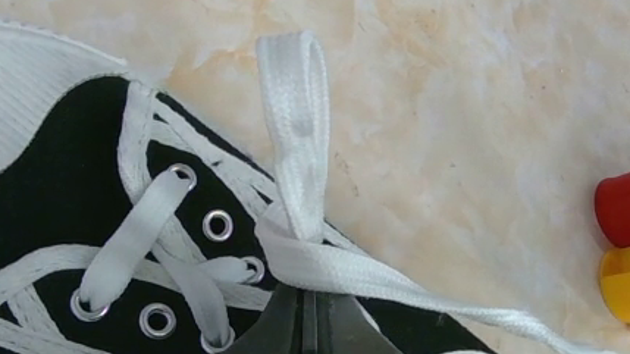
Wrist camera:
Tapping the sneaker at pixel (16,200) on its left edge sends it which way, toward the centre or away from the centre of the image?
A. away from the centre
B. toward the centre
B
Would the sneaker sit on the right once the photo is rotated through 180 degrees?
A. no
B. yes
B
